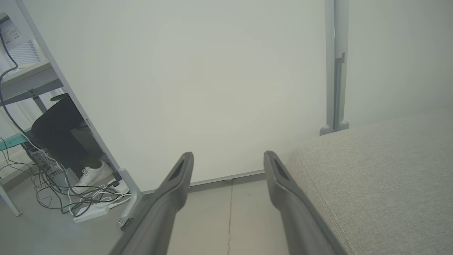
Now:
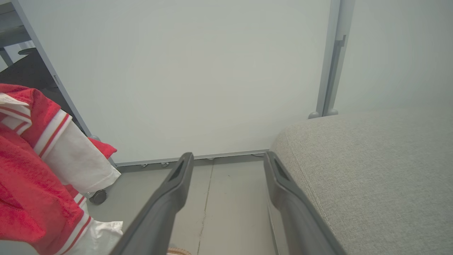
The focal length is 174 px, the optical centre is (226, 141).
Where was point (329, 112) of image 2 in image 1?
[340, 124]
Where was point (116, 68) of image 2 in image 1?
[140, 107]
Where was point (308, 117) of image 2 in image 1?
[320, 132]
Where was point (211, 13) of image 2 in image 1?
[218, 52]
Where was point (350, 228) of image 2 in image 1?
[367, 242]
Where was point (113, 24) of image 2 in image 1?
[135, 72]
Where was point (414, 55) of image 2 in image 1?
[416, 60]
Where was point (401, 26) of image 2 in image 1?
[398, 36]
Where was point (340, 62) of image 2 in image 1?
[343, 76]
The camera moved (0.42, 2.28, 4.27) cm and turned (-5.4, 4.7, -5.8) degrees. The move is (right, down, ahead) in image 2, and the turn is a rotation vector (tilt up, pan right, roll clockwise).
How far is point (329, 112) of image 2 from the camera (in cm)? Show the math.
Match in image 1: (340, 124)
Lens distortion: small
With the camera's turn undone = (340, 124) rotated by (5.4, -4.7, 5.8) degrees = (324, 119)
Shift in y = 119 − 112 = 7 px, too small to triangulate
Estimated depth ≈ 71.1 cm
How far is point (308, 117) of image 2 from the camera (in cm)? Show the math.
Match in image 1: (320, 132)
Lens distortion: small
With the camera's turn undone = (320, 132) rotated by (5.4, -4.7, 5.8) degrees = (304, 125)
Shift in y = 125 − 117 = 8 px, too small to triangulate
Estimated depth ≈ 72.3 cm
